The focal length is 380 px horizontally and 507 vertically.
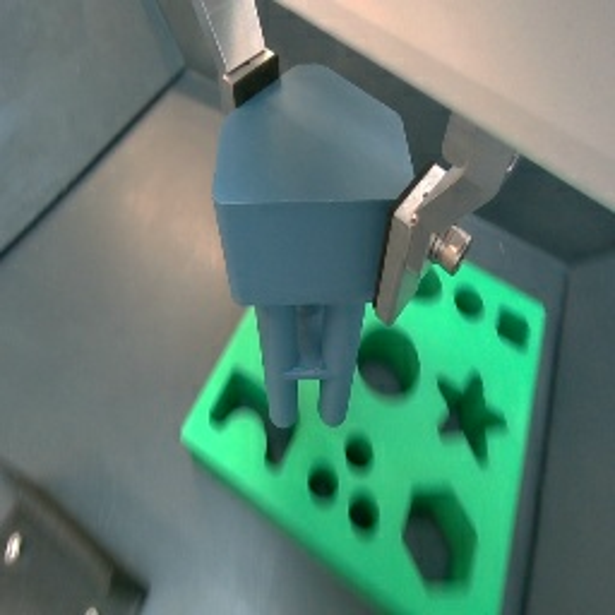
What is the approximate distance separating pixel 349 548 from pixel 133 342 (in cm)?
24.4

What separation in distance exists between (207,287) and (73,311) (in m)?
0.133

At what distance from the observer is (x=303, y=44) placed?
0.433 metres

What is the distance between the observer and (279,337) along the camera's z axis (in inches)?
6.79

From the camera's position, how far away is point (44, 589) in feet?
0.886

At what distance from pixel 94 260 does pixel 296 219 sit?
0.351m

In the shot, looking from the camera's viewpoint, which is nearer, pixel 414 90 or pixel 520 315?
pixel 520 315

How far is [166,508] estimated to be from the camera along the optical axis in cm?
30.2

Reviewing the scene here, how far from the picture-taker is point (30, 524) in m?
0.287

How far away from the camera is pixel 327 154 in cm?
13.1

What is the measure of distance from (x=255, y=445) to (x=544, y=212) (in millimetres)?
366

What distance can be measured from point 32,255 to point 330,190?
405 millimetres

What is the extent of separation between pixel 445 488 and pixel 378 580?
0.233 feet

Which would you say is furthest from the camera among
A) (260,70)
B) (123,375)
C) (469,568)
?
(123,375)

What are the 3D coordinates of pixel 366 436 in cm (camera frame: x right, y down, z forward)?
(5.0, 7.3, 28.4)

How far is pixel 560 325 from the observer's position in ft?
1.291

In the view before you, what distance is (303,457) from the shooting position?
0.274 metres

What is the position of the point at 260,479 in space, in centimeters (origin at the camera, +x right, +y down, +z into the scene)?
(-2.8, 9.2, 26.7)

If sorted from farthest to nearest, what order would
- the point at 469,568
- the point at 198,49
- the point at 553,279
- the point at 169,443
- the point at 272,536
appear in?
the point at 198,49 > the point at 553,279 > the point at 169,443 > the point at 272,536 > the point at 469,568

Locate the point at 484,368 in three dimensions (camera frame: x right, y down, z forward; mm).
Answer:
(153, 39, 312)

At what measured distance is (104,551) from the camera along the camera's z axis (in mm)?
286

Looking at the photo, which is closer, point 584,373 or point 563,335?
point 584,373

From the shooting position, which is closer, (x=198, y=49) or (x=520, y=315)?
(x=520, y=315)
